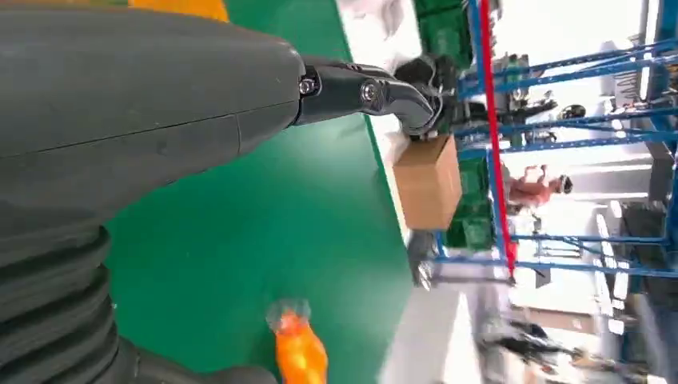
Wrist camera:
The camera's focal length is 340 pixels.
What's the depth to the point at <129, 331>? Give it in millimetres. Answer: 339 mm from the camera.
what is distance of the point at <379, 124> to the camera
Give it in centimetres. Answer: Somewhere near 83.6 cm.
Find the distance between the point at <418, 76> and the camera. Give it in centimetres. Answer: About 96.1 cm from the camera.
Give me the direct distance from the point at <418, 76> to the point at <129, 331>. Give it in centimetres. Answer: approx 88.6 cm
